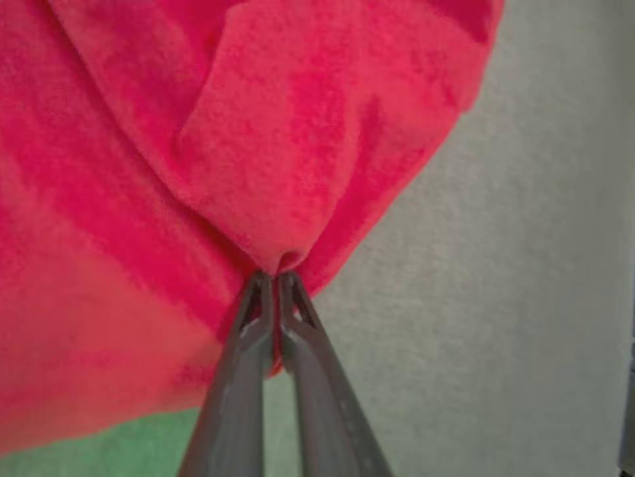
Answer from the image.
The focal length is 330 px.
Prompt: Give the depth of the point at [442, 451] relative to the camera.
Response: roughly 12.6 centimeters

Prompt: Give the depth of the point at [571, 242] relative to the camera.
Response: roughly 15.6 centimeters

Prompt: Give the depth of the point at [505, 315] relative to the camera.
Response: roughly 14.1 centimeters

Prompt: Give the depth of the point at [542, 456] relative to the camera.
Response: roughly 14.3 centimeters

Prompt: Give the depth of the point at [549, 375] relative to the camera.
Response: roughly 14.6 centimeters

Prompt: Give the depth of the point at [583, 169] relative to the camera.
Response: roughly 16.3 centimeters

